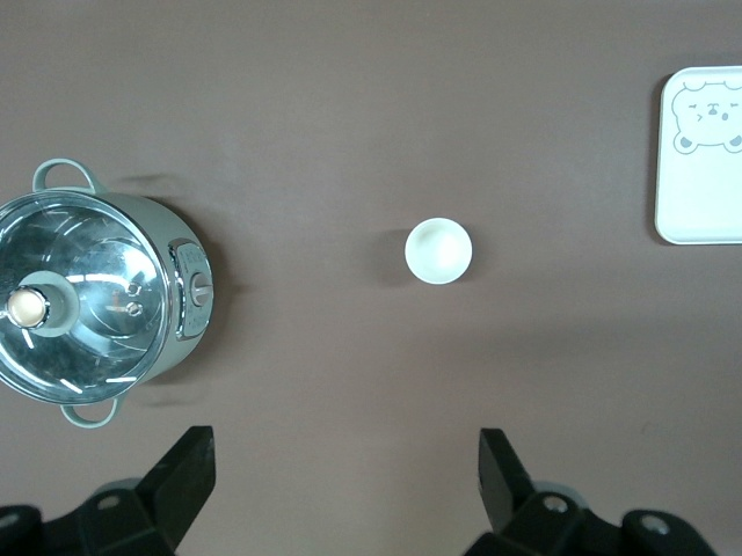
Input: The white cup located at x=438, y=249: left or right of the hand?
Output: right
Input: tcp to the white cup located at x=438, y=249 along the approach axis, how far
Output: 405 millimetres
